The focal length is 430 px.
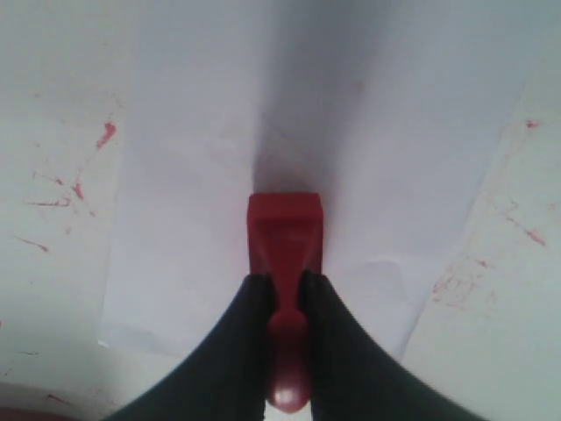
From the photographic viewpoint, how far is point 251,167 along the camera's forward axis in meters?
0.13

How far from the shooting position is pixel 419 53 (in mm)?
117

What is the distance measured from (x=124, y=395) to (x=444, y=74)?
0.16 metres

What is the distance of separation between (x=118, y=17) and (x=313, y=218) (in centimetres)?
7.4

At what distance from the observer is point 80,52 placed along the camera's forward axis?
118 mm

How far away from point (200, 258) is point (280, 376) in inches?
2.25

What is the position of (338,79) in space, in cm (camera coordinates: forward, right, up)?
(12.0, 1.7, 3.1)

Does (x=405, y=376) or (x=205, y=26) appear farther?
(x=205, y=26)

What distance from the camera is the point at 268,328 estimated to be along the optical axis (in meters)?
0.10

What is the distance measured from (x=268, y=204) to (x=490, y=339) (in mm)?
97

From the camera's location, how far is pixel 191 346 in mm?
157

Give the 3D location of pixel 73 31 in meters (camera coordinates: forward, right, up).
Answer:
(0.116, -0.055, 0.042)

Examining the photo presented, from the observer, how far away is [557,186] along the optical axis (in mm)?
132

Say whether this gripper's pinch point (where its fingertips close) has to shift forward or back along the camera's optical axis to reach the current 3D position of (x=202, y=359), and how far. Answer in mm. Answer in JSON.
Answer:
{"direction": "back", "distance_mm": 43}

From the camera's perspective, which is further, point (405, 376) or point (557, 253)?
point (557, 253)

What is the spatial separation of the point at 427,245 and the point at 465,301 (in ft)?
0.09

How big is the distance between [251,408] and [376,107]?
85mm

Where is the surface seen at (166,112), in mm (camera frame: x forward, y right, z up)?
(124, -32, 22)

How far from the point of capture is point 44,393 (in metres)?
0.17

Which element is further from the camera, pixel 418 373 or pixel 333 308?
pixel 418 373

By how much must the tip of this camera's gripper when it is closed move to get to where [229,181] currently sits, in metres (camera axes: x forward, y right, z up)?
(0.012, -0.017, 0.035)

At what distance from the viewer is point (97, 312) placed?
0.15m

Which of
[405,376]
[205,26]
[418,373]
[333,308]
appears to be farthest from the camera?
[418,373]

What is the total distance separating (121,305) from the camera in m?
0.15

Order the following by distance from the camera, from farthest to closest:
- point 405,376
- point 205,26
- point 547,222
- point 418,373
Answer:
1. point 418,373
2. point 547,222
3. point 205,26
4. point 405,376

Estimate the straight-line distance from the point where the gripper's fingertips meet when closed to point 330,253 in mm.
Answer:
29

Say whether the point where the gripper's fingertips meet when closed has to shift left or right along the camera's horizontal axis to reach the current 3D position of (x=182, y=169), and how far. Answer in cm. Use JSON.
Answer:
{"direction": "left", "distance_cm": 3.1}
